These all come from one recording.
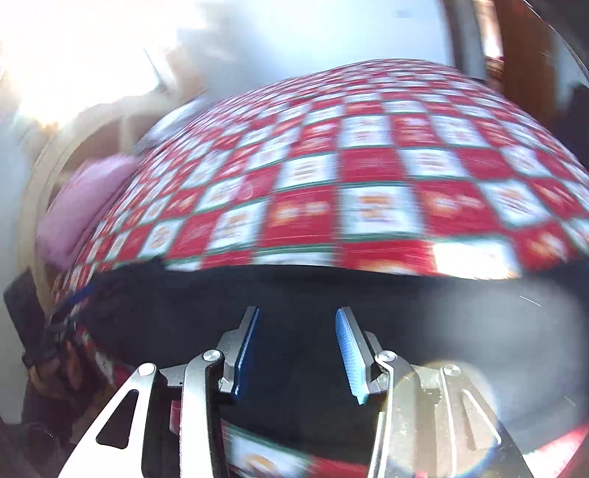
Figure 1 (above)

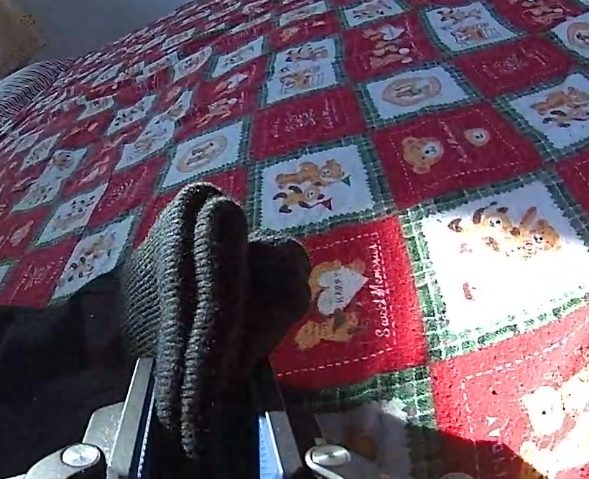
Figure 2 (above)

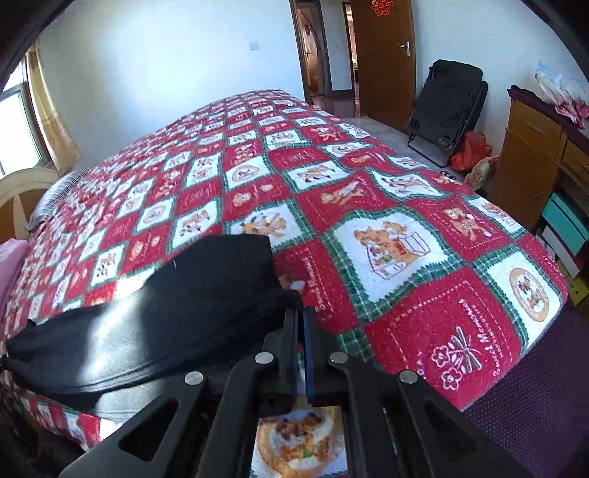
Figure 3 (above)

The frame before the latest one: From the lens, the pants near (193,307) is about 10.5 cm away.
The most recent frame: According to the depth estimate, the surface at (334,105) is 309.7 cm from the camera.
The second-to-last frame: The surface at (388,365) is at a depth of 17.8 cm.
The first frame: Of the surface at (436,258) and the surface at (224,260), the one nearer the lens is the surface at (436,258).
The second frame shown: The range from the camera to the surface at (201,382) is 9.6 cm.
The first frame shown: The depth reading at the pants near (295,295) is 20.1 cm.
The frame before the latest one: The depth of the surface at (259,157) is 34.4 cm.
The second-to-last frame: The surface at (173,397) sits 9.5 cm from the camera.
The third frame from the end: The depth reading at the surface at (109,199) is 67.0 cm.
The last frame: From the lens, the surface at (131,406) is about 11.4 cm away.
